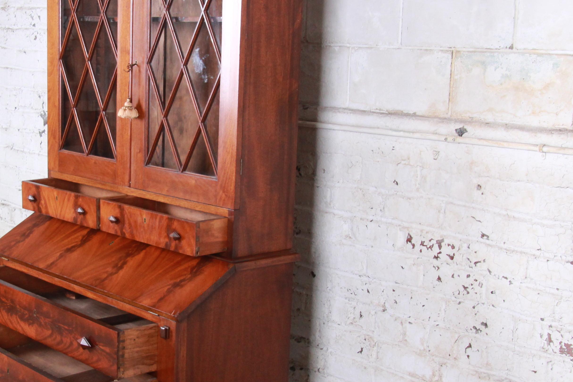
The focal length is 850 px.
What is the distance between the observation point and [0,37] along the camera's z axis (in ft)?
11.9

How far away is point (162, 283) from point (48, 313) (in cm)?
34

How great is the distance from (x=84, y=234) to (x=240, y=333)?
0.58 metres

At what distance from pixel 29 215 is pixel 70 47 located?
2.50ft

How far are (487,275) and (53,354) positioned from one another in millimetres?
1222

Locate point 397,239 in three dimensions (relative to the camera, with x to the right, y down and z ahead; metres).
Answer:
(0.30, 0.13, 2.40)

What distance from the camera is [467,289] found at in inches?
89.8

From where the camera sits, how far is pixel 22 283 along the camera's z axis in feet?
8.26

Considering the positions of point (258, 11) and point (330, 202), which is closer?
point (258, 11)

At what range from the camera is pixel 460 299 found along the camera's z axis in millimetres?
2295

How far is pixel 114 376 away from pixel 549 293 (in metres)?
1.07

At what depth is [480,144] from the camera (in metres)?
2.21

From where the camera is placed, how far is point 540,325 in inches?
85.1

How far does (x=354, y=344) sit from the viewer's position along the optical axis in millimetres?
2518

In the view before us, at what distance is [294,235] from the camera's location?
2.63 meters

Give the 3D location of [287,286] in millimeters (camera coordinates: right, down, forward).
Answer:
(-1, 259, 2321)

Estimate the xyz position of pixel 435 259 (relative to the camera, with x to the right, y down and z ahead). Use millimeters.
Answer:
(389, 181, 2334)

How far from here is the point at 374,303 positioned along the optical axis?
2.47m

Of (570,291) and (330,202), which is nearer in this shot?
(570,291)

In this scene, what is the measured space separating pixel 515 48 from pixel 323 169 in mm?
652
